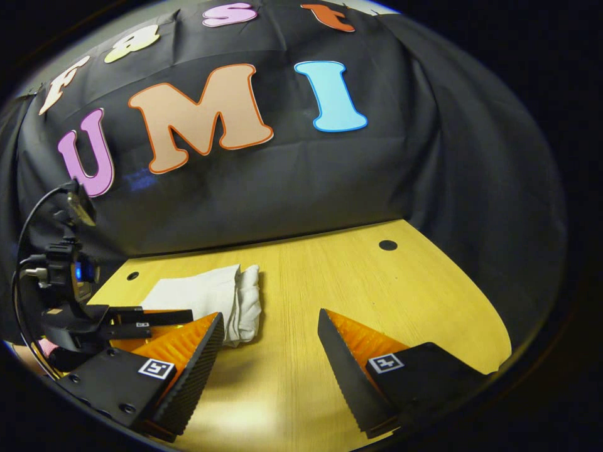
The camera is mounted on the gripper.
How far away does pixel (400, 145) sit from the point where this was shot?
498 mm
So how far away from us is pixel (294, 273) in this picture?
482 mm
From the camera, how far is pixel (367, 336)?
107 mm
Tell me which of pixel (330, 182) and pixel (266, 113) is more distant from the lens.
pixel (330, 182)
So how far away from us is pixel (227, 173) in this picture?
465 mm
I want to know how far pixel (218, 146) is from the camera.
421 mm
